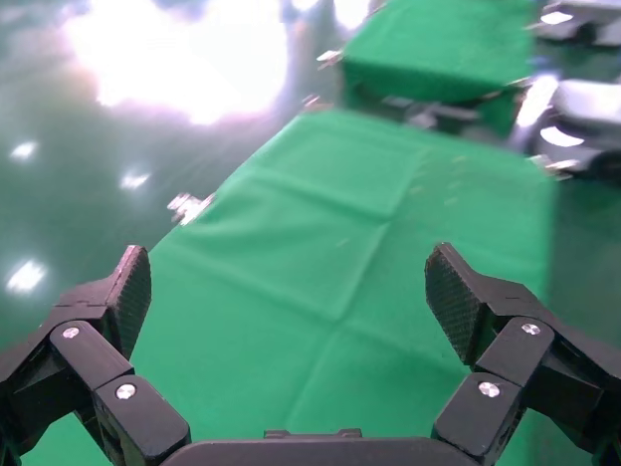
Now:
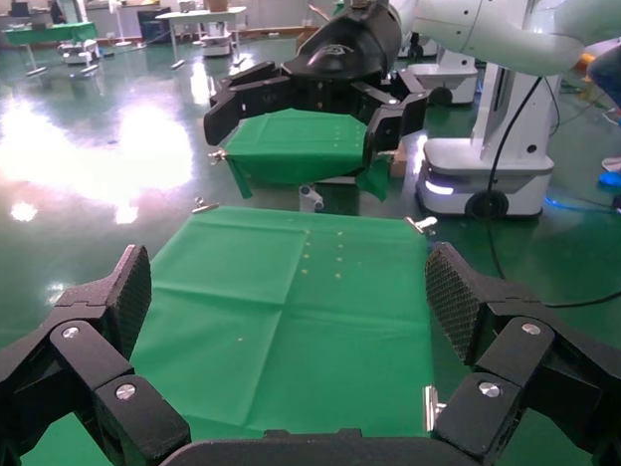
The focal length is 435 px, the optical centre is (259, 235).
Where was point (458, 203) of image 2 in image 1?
[581, 158]
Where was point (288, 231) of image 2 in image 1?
[400, 146]
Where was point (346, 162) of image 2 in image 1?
[469, 89]
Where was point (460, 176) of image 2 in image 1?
[590, 128]
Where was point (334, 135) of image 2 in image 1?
[459, 57]
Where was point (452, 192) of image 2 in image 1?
[576, 145]
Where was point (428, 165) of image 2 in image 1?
[553, 110]
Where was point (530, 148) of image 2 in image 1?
out of view
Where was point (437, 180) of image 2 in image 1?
[561, 128]
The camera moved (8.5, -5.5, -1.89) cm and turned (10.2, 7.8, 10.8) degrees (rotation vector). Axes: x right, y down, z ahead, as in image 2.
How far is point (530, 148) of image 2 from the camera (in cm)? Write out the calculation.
Same point in image 1: out of view, so can't triangulate
Depth by eye ≈ 192.7 cm
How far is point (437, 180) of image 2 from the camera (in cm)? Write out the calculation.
Same point in image 1: (561, 128)
Lens distortion: small
Without the rotation = (561, 128) rotated by (-10.2, -7.8, -10.8) degrees = (457, 169)
Disparity in x = 457 − 437 = 20 px
Pixels from centre = 457 − 259 = 198 px
Depth = (focal length × move right − pixels from centre × move ahead) / disparity = (435 × 8.5 − 198 × (-1.89)) / 20 = (3697.5 − (-374.22)) / 20 = 4071.72 / 20 = 203.6 cm
